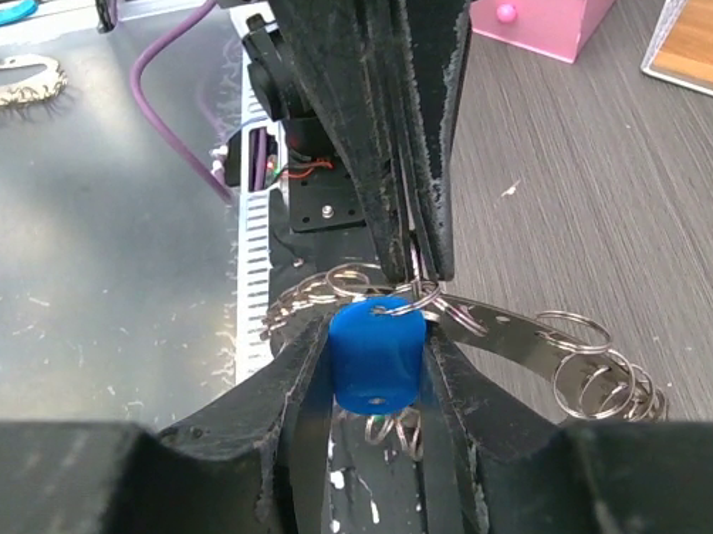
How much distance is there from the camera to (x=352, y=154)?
0.124 meters

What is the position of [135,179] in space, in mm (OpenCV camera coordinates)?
(-214, -85, 552)

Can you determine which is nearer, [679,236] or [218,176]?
[679,236]

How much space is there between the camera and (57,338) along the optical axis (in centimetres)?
47.9

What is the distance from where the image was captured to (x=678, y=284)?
1.336ft

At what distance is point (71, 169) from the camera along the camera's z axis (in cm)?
57.6

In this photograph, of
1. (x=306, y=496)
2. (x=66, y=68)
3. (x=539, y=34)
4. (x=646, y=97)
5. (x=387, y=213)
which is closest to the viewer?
(x=306, y=496)

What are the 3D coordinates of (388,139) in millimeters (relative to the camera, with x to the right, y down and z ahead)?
(7, -28, 122)

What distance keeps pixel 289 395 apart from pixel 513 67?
529 millimetres

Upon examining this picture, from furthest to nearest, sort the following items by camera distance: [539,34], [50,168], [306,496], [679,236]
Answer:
[50,168] > [539,34] > [679,236] > [306,496]

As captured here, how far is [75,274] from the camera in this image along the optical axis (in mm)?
508

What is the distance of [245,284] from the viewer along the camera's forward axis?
47.2cm

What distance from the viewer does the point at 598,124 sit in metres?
0.492

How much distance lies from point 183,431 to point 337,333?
5.7 centimetres

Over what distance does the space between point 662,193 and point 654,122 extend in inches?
3.07

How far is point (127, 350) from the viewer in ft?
1.513

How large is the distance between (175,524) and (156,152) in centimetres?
56.9

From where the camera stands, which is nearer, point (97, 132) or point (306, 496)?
point (306, 496)

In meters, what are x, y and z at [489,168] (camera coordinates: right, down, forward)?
(0.119, -0.088, 0.490)

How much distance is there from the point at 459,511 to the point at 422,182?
0.257 ft

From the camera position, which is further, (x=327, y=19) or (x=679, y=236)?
(x=679, y=236)

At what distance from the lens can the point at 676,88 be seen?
1.625 feet

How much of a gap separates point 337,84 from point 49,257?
0.496 metres
